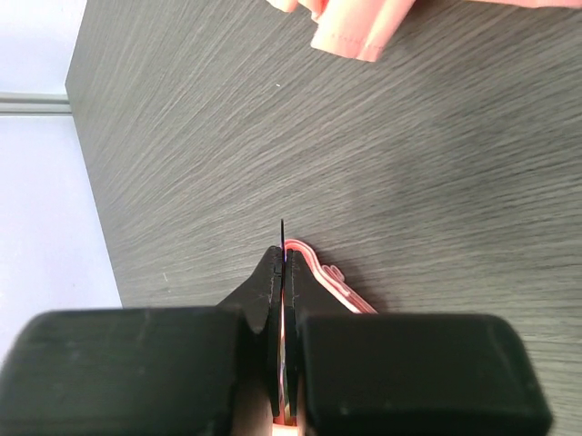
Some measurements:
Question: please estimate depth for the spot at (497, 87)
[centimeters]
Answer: ~13.1 centimeters.

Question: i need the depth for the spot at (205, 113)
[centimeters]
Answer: ~28.6 centimeters.

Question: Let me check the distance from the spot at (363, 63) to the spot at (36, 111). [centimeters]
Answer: ~67.5 centimeters.

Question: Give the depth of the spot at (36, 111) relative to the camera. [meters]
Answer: ~0.624 meters.

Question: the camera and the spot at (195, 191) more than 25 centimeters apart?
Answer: Yep.

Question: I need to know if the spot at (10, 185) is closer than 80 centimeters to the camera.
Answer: Yep.

